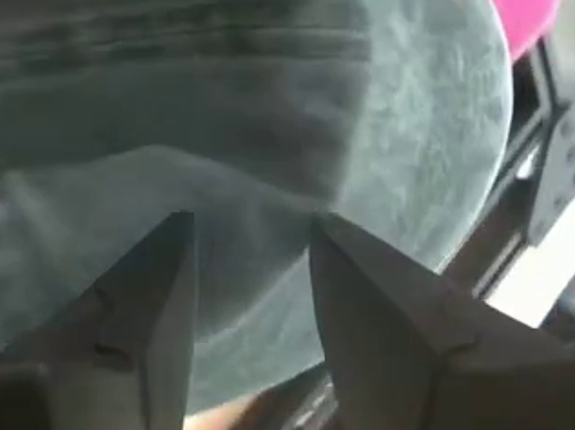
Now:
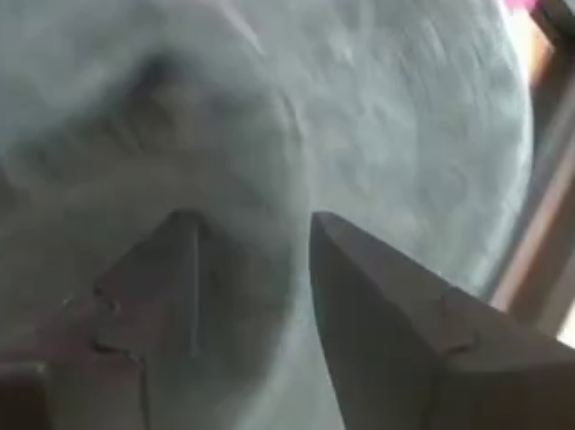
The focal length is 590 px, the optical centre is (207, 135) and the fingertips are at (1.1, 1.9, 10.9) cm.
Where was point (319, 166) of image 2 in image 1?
[366, 116]
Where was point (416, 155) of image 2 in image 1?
[424, 138]
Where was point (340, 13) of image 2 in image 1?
[403, 5]
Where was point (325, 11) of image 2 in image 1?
out of view
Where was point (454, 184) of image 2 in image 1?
[441, 182]
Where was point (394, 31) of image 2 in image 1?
[434, 39]
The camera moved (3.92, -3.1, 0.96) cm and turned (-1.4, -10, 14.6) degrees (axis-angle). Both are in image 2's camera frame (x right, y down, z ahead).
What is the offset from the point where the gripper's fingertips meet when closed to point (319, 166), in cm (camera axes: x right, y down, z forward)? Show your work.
Match in image 1: (366, 116)
Lens distortion: small
Corrected for the turn = (366, 116) rotated by (1.4, 10, -14.6) degrees = (470, 44)
Shift in x = 470 - 319 = 151 px
Pixels from centre = 470 - 207 = 263 px
Depth = (focal length * move right - pixels from centre * move ahead) / shift = (590 * 3.92 - 263 * 0.96) / 151 = (2312.8 - 252.48) / 151 = 2060.32 / 151 = 13.6 cm
Right of the camera = (x - centre x) * depth / focal length = (319 - 207) * 13.6 / 590 = 2.6 cm
Down from the camera = (y - centre y) * depth / focal length = (166 - 135) * 13.6 / 590 = 0.7 cm
From the fingertips = (right, down, depth) - fingertips = (2.6, 0.7, 13.6) - (1.1, 1.9, 10.9) = (1.5, -1.2, 2.7) cm
Between the fingers? no
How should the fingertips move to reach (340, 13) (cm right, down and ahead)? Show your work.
Match in image 1: (403, 5)
Lens distortion: small
Corrected for the turn = (403, 5) rotated by (1.4, 10, -14.6) degrees = (481, -83)
Shift in x = 481 - 340 = 141 px
Pixels from centre = 481 - 207 = 274 px
Depth = (focal length * move right - pixels from centre * move ahead) / shift = (590 * 3.92 - 274 * 0.96) / 141 = (2312.8 - 263.04) / 141 = 2049.76 / 141 = 14.5 cm
Right of the camera = (x - centre x) * depth / focal length = (340 - 207) * 14.5 / 590 = 3.3 cm
Down from the camera = (y - centre y) * depth / focal length = (13 - 135) * 14.5 / 590 = -3.0 cm
From the fingertips = (right, down, depth) - fingertips = (3.3, -3.0, 14.5) - (1.1, 1.9, 10.9) = (2.2, -4.9, 3.6) cm
Between the fingers? no
